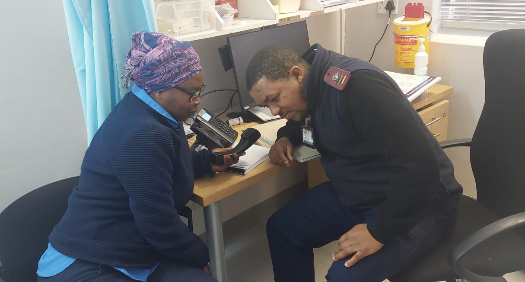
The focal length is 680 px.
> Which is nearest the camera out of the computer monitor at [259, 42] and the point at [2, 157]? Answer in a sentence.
Comparing how far the computer monitor at [259, 42] and the point at [2, 157] are from the camera, the nearer is the point at [2, 157].
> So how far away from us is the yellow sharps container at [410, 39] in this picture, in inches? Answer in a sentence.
The distance from the camera to the yellow sharps container at [410, 39] is 127.9 inches.
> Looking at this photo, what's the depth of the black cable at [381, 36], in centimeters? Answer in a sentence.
The black cable at [381, 36] is at a depth of 350.9 centimeters.
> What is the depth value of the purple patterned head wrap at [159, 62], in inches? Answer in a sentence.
From where the picture was taken, the purple patterned head wrap at [159, 62] is about 87.4 inches away.
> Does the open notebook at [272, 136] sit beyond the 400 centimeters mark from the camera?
No.
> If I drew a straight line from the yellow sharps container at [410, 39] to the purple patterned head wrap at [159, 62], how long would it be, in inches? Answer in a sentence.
The yellow sharps container at [410, 39] and the purple patterned head wrap at [159, 62] sit about 58.2 inches from each other.
